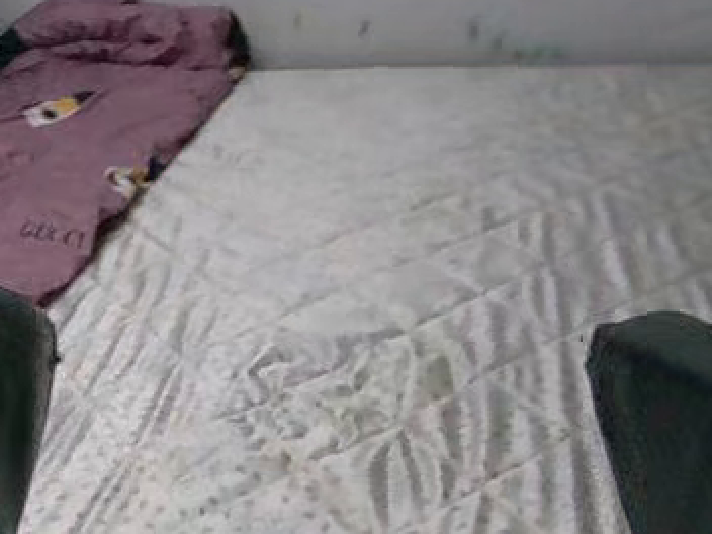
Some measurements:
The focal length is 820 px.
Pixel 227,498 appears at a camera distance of 24.1 inches.
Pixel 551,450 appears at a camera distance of 25.7 inches.
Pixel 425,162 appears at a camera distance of 43.9 inches.
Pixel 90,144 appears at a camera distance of 45.3 inches.
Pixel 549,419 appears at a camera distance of 26.9 inches.
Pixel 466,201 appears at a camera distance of 39.8 inches.
